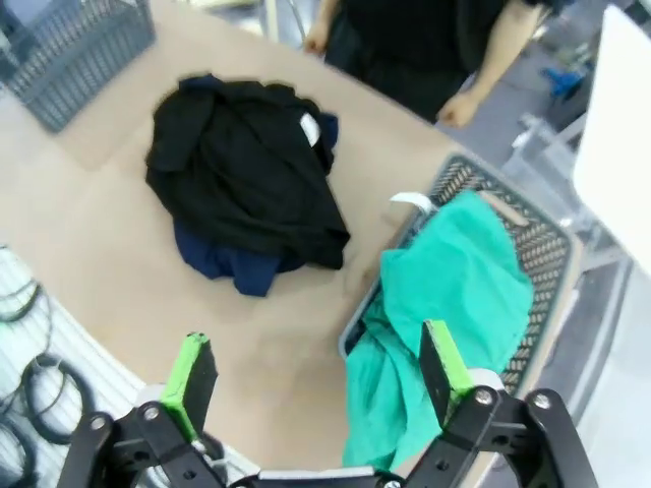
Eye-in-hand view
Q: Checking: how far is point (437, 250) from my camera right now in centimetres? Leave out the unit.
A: 38.4
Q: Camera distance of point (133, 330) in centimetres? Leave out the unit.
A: 46.3
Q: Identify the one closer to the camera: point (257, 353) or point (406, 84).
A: point (257, 353)
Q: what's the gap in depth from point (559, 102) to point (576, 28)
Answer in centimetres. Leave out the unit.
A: 53.8
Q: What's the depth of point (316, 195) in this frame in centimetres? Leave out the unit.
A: 47.9
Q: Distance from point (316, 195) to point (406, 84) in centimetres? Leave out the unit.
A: 42.1
